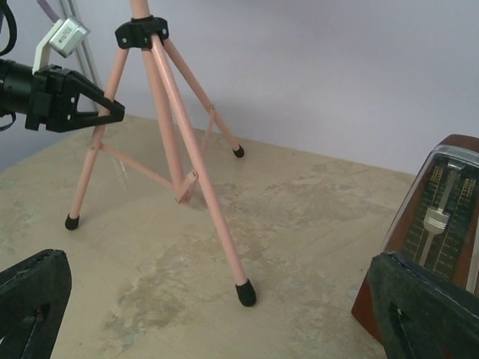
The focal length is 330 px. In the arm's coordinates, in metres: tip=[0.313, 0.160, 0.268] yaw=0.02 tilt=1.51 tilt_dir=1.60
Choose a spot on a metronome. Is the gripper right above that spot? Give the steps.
Metronome: pixel (437, 229)
Where the gripper would land: below the image
Error right in the image ≈ 0.156 m
Error up in the image ≈ 0.125 m
Image right, in the arm's axes = (cos(yaw), sin(yaw)) = (cos(0.02), sin(0.02)) = (1.000, 0.020)
Image up, in the arm's axes = (-sin(yaw), cos(yaw)) = (-0.020, 1.000)
Move = error right × image right + error up × image up = 0.156 × (1.000, 0.020) + 0.125 × (-0.020, 1.000) = (0.153, 0.128) m
New position = tip + move = (0.313, 0.160) + (0.153, 0.128) = (0.466, 0.288) m
Distance to move = √(0.153² + 0.128²) = 0.199 m
Lined up (within 0.02 m)? 0.199 ≥ 0.02, so no
